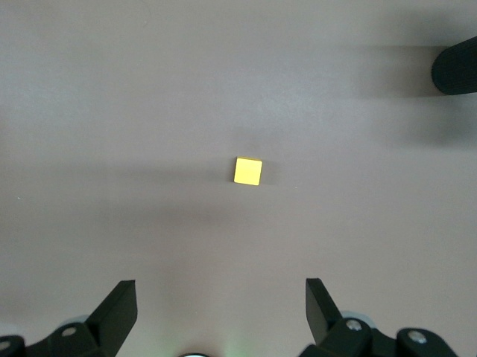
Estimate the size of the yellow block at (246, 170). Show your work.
Physical span ≈ 5.5 cm
Opposite edges: (234, 169), (261, 173)
Span in pixels = √((261 - 234)² + (173 - 169)²) = 27 px
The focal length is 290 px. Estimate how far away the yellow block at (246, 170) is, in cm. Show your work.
Distance = focal length × physical span / span in pixels = 290 × 5.5 / 27 = 59.1 cm
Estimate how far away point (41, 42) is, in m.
0.575
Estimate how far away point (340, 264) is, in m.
0.654
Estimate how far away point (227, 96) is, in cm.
59.1
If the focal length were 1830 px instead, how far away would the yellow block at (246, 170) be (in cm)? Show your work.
Distance = focal length × physical span / span in pixels = 1830 × 5.5 / 27 = 372.8 cm
